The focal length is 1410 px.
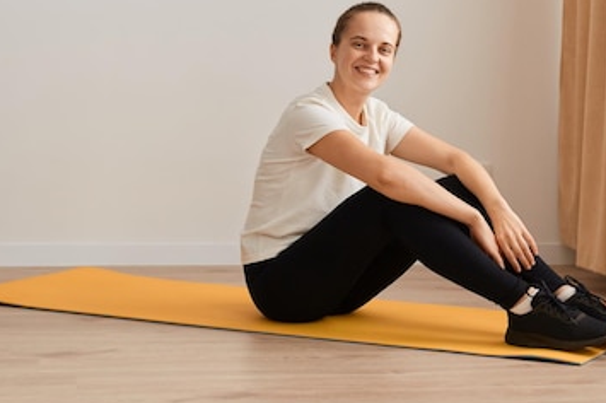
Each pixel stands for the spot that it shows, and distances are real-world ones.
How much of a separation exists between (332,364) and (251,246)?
0.46 m

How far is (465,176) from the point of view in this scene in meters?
3.19

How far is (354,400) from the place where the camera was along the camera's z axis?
2.60 meters

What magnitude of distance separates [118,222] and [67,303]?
0.87m

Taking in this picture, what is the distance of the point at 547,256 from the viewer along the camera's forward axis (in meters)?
4.66

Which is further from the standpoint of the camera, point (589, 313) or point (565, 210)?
point (565, 210)

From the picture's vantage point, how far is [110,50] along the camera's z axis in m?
4.44

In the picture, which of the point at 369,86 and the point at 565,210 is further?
the point at 565,210

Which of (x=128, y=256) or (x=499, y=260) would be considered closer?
(x=499, y=260)

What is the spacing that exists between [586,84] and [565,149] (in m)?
0.38

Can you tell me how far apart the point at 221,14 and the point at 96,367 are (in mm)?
1861

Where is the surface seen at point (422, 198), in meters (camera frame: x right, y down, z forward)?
(0.25, -0.01, 3.00)

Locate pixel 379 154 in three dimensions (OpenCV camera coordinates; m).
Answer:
(0.16, -0.10, 3.02)

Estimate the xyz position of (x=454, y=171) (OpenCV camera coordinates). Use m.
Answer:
(0.35, -0.07, 3.23)

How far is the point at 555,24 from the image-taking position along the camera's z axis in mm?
4620

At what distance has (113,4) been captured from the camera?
14.5 feet

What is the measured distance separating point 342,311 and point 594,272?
0.99 meters

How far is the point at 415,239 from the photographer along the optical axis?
3025 mm

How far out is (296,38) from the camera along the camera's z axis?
178 inches

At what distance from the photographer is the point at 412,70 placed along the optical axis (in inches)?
181

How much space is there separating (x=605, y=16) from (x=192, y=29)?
4.27 ft
